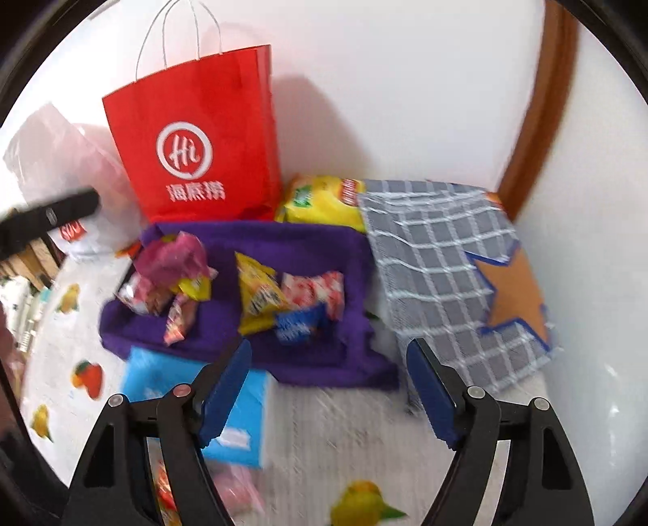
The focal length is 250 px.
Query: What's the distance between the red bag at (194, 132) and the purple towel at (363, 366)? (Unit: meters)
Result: Close to 0.320 meters.
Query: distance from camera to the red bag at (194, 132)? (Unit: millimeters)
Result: 228 millimeters from the camera.
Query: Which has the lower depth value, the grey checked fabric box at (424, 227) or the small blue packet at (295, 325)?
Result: That's the small blue packet.
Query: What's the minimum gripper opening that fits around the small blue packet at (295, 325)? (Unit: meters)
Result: I'd estimate 0.032 meters.
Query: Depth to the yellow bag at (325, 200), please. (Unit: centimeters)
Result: The yellow bag at (325, 200) sits about 36.3 centimeters away.
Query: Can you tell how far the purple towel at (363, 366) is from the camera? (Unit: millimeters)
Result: 225 millimeters, roughly.
